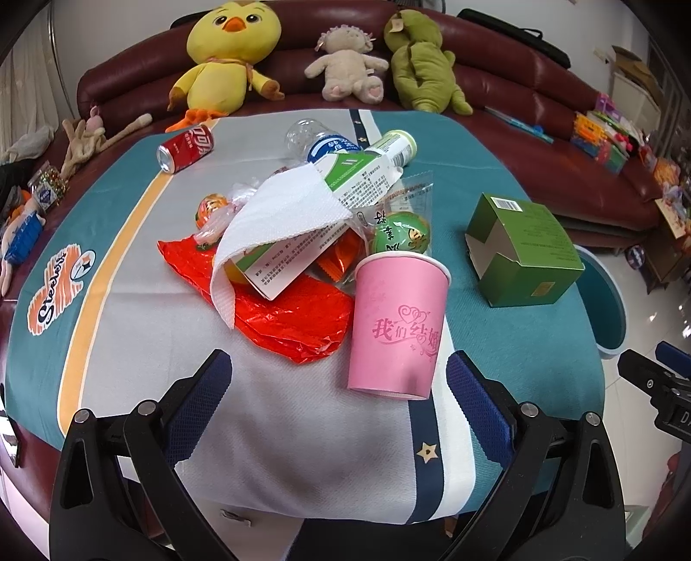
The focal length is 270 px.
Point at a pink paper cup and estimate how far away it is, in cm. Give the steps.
Location: (401, 289)
Endpoints: (382, 395), (407, 251)
Size in the image = sqrt((407 - 382)^2 + (395 - 251)^2) = 146 px
Physical size ≈ 8.9 cm
Depth = focal length * physical size / size in the image = 270 * 8.9 / 146 = 16.5 cm
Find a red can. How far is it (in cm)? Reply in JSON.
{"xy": [181, 150], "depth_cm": 33.8}
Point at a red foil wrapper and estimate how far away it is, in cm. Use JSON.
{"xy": [305, 324], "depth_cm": 18.6}
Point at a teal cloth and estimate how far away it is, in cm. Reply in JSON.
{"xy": [540, 351], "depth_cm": 19.2}
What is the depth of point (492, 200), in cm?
22.1
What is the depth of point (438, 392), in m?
0.178
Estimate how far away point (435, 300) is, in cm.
15.9
